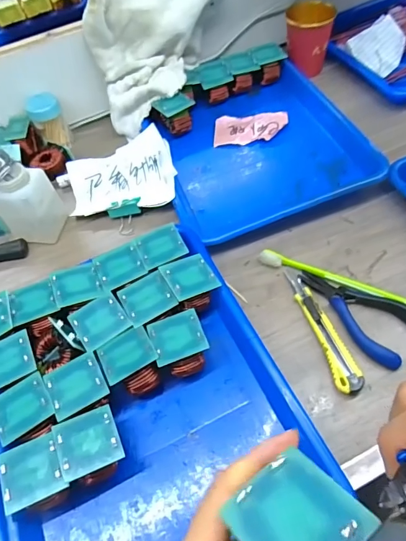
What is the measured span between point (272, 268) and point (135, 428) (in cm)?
21.7

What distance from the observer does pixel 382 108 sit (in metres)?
0.62

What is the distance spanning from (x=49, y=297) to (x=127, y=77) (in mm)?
348

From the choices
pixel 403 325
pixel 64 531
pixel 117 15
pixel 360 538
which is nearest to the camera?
pixel 360 538

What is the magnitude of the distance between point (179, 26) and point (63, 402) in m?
0.49

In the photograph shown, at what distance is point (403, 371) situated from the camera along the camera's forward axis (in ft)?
1.20

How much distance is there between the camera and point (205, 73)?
593mm

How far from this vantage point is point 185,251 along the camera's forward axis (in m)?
0.41

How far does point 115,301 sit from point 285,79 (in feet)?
1.51

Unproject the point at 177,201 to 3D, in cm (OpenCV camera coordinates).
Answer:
(-3.1, -8.4, 48.7)

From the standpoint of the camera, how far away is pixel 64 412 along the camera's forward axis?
33.4 centimetres

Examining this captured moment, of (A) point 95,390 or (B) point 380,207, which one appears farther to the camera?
(B) point 380,207

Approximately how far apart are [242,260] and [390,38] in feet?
1.38

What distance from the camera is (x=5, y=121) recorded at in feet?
1.91

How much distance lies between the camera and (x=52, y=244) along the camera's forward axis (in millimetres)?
511

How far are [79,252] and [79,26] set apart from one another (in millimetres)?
312

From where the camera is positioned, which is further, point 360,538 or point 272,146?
point 272,146

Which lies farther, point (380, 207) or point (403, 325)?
point (380, 207)

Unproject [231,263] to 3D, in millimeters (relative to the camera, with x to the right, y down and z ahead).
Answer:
(33, -8, 460)

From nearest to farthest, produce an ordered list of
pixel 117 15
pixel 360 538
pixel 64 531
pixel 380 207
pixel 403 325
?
pixel 360 538, pixel 64 531, pixel 403 325, pixel 380 207, pixel 117 15

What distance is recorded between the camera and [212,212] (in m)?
0.50

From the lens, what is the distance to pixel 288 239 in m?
0.46

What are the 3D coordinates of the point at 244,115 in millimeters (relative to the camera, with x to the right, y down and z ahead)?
(62, -234, 602)
